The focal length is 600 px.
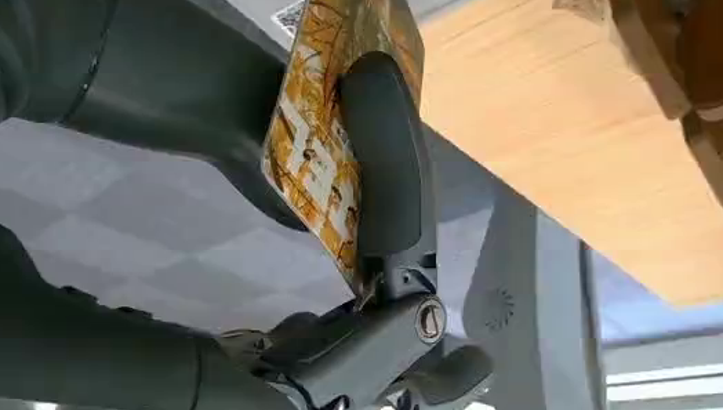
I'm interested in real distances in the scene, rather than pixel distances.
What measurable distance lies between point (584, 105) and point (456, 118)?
0.063m

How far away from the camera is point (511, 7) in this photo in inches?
9.38

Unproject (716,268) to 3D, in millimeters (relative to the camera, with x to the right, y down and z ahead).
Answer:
(271, 48, 441)

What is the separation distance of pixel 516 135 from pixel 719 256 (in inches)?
8.71

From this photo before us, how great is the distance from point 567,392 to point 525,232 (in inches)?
13.79

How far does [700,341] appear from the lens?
9.669 feet

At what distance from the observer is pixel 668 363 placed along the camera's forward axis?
2.977 meters

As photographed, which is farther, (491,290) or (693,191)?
(491,290)

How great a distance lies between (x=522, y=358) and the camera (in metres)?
1.196

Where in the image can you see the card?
(333, 95)

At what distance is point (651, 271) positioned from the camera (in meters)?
0.455

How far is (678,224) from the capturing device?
1.266ft

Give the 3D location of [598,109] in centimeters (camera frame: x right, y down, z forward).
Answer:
(11.7, -4.7, 29.1)

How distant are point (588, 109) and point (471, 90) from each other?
0.199 feet

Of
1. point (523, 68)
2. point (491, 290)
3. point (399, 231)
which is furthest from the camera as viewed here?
point (491, 290)

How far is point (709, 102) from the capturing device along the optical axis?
9.4 centimetres

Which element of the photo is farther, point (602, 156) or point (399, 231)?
point (602, 156)

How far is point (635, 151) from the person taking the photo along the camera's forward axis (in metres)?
0.317
